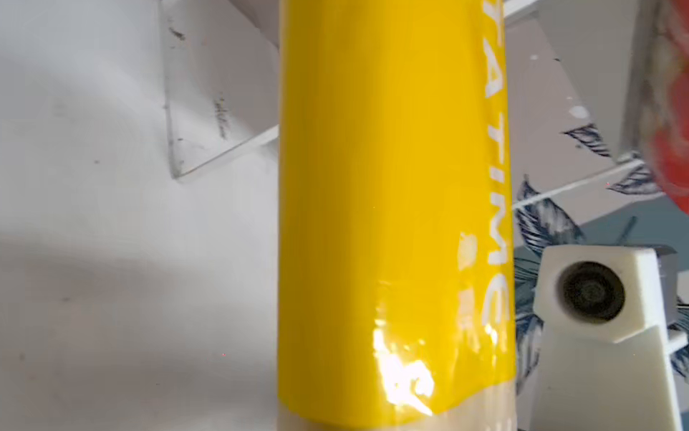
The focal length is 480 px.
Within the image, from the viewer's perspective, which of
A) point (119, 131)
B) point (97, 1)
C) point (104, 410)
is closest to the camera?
point (104, 410)

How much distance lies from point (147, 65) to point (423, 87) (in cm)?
36.1

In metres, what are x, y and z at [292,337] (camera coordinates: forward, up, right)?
(0.106, -0.025, -0.012)

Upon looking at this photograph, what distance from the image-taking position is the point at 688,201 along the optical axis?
48.6 cm

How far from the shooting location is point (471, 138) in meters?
0.123

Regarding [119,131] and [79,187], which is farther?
[119,131]

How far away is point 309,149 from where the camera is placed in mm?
106

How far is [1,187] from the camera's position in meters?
0.218

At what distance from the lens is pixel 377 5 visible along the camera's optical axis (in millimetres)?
107

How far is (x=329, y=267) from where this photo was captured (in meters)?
0.103

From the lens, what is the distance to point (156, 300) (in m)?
0.307

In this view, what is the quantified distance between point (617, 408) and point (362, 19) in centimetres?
17.1

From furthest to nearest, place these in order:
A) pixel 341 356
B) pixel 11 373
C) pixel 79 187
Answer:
1. pixel 79 187
2. pixel 11 373
3. pixel 341 356

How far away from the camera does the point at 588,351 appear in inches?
8.25

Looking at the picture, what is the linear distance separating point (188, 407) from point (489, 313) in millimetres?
238

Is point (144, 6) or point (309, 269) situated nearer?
point (309, 269)

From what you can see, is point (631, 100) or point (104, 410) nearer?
point (104, 410)

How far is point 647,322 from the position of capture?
0.194 metres

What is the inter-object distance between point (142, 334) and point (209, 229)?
0.137 meters

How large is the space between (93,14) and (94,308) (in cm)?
22.8

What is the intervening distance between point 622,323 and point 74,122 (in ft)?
0.985

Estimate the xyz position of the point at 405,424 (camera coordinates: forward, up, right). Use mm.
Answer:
(106, -41, 12)

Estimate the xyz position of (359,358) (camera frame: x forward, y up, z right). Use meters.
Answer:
(0.103, -0.028, 0.002)
